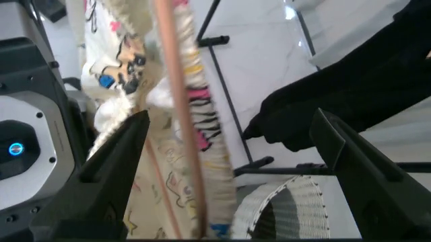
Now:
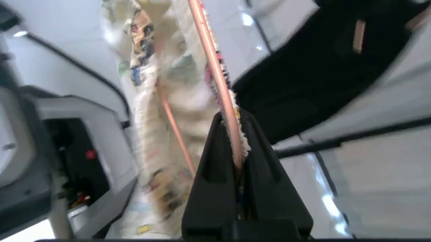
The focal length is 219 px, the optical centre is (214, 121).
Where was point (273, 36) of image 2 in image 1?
[317, 33]
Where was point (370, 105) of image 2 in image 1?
[426, 119]
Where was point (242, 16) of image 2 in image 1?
[285, 9]
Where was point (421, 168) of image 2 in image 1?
out of view
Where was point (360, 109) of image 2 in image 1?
[413, 123]
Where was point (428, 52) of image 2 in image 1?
out of view
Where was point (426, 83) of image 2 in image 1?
out of view
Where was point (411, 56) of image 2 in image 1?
out of view
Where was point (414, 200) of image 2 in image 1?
out of view
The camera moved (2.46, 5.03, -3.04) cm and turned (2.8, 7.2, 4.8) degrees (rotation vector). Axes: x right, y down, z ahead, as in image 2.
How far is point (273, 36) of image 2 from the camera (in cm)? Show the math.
Match in image 1: (317, 33)
Lens distortion: small
Corrected for the turn = (317, 33) rotated by (-2.8, -7.2, -4.8) degrees = (277, 42)
Disparity in y = 42 - 36 = 6 px, too small to triangulate
Estimated depth ≈ 154.6 cm
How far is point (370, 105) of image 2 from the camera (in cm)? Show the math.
Match in image 1: (426, 119)
Lens distortion: too large to triangulate
Estimated depth ≈ 112.3 cm
